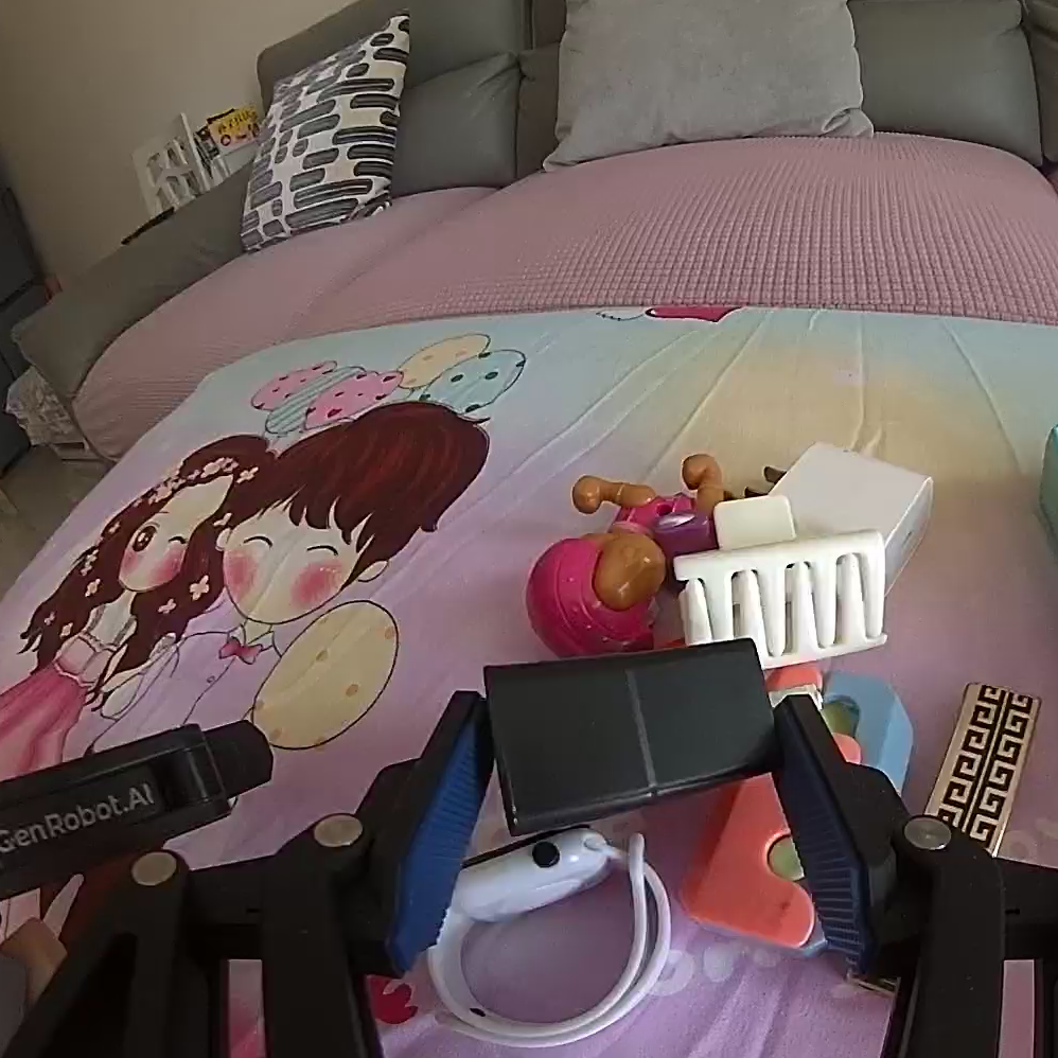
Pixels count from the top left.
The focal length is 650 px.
Quick check: is the black rectangular box at (630, 732) less than 2in wide? Yes or no? Answer: yes
Imagine sliding the white toy crib at (783, 599) to where the gold patterned bar at (985, 763) is: how far left/right, up/down and forward/back does it go, by the camera's axes? Answer: right by 1.9in, down by 1.5in, back by 0.8in
What displacement of the black rectangular box at (630, 732), in camera-frame left/right, up/down and forward/back, would make it coincide with the white toy crib at (783, 599)? Answer: right by 1.4in, up by 0.7in, forward by 1.7in
